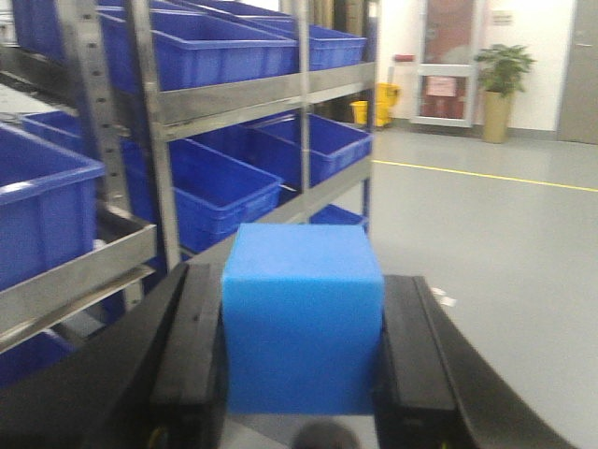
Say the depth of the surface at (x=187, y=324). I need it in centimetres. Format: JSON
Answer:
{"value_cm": 9.3}
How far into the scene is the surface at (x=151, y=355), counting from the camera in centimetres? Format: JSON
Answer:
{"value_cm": 8.1}
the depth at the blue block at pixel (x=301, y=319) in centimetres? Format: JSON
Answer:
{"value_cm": 9.6}
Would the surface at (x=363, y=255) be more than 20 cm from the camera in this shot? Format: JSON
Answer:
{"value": false}
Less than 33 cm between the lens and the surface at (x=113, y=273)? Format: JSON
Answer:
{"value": false}
